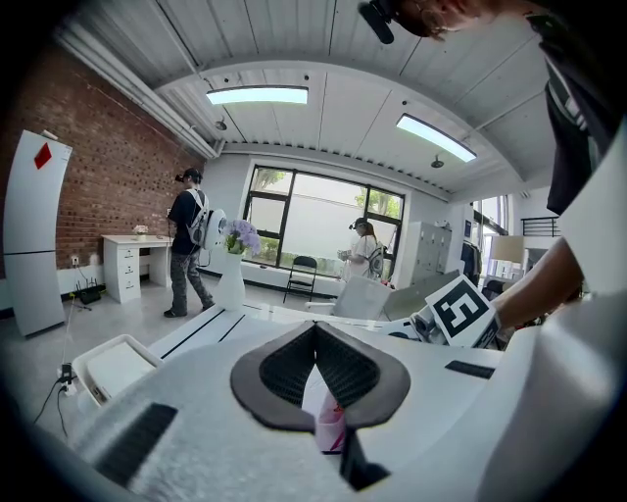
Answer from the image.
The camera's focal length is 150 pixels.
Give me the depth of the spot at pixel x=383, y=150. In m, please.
The camera is 2.184 m from the spot at pixel x=383, y=150.

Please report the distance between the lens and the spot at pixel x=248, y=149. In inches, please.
Roughly 101.2 in.

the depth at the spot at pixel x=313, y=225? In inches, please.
About 123.8 in from the camera.

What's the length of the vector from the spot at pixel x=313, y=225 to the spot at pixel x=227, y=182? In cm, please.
Approximately 207.6 cm.

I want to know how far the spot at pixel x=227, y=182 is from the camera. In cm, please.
Maybe 271.6 cm.

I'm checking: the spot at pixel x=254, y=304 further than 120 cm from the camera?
No

